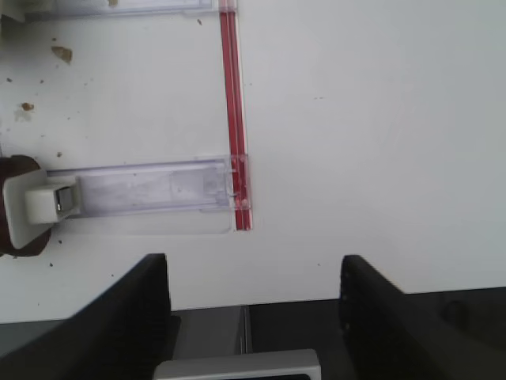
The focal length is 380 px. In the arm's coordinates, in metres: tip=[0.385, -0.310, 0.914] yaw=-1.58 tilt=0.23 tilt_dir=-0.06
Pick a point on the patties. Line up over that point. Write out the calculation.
Patties: pixel (30, 245)
Spot straight below the gripper: (250, 191)
Gap right in the image ~ -0.132 m
Gap up in the image ~ -0.025 m
Image right, in the arm's axes = (cos(yaw), sin(yaw)) = (cos(-1.58), sin(-1.58)) = (-0.009, -1.000)
Image up, in the arm's axes = (-sin(yaw), cos(yaw)) = (1.000, -0.009)
Move = gap right * image right + gap up * image up = -0.132 * (-0.009, -1.000) + (-0.025) * (1.000, -0.009) = (-0.024, 0.132) m
Target = tip + move = (0.385, -0.310) + (-0.024, 0.132) = (0.361, -0.178) m
Length of the move = sqrt((-0.024)**2 + 0.132**2) = 0.134 m
Lined up before moving (within 0.02 m)? 0.134 >= 0.02, so no
